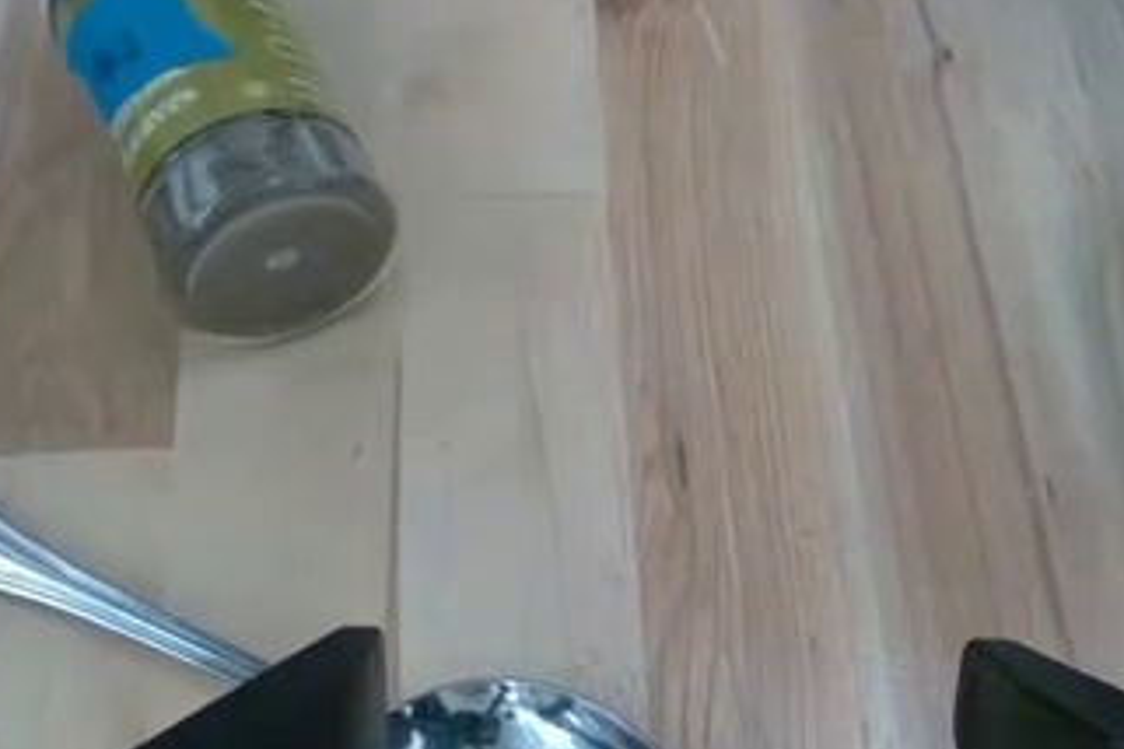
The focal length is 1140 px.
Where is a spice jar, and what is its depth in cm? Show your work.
Position in the image: (197, 110)
Edge pixels: (100, 118), (292, 31)
Size in the image = √((292 − 100)² + (118 − 31)²) = 211 px
True size ≈ 3.7 cm
Depth = focal length × true size ÷ size in the image = 1140 × 3.7 ÷ 211 = 20.0 cm
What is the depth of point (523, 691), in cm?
18.9
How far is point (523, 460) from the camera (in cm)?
21.7
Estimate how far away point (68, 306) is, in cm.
22.7
